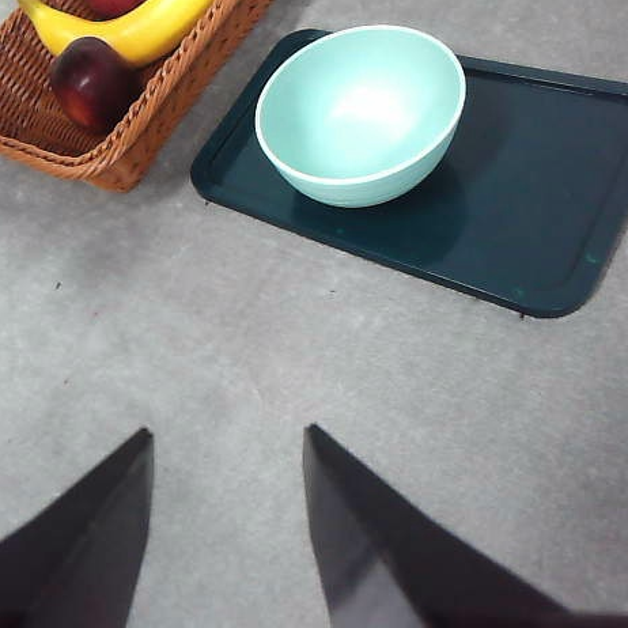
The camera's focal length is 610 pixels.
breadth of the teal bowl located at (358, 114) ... 121 mm
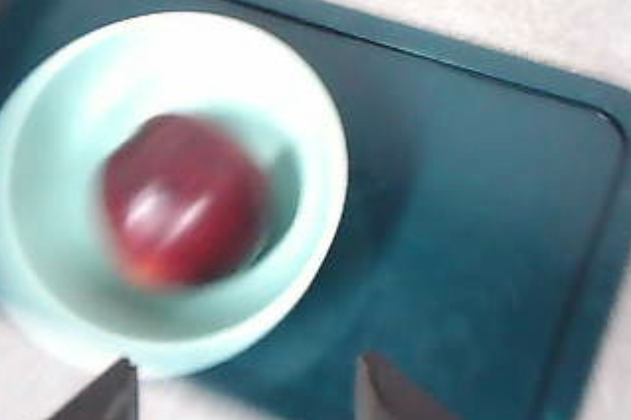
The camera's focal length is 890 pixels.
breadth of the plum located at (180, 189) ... 55 mm
